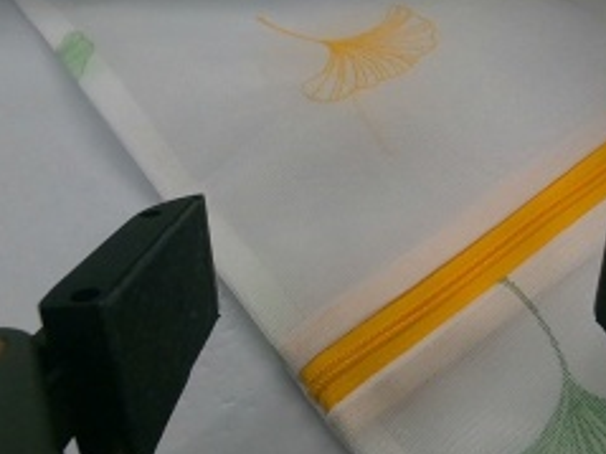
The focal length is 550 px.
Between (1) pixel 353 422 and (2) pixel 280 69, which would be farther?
(2) pixel 280 69

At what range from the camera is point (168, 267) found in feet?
0.29

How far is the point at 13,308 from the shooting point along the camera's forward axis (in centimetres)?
15.4

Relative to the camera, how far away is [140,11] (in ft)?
0.68

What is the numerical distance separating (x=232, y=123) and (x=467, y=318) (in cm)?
9.2

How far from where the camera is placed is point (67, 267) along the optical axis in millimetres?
158

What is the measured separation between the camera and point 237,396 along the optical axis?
0.13 metres

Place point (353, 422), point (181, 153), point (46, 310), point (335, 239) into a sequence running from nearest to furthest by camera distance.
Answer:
point (46, 310), point (353, 422), point (335, 239), point (181, 153)

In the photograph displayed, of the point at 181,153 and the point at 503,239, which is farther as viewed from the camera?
the point at 181,153

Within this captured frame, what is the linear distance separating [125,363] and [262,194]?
0.286 feet

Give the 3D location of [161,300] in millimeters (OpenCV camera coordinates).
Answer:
(-21, 11, 87)

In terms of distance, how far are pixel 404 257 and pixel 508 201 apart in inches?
1.28

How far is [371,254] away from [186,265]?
2.34 inches

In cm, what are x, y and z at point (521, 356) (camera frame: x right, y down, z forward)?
(5.1, 3.0, 12.2)

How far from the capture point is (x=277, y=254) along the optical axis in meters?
0.15

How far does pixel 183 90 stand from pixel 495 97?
98 mm

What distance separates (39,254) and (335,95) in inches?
3.80

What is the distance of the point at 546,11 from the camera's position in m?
0.17

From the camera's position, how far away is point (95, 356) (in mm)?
75

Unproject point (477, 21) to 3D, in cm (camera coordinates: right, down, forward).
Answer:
(5.8, -6.8, 17.7)

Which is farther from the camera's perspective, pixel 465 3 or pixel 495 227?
pixel 465 3

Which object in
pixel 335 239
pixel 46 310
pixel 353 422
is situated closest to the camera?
pixel 46 310

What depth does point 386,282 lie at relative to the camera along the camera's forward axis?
0.450 ft
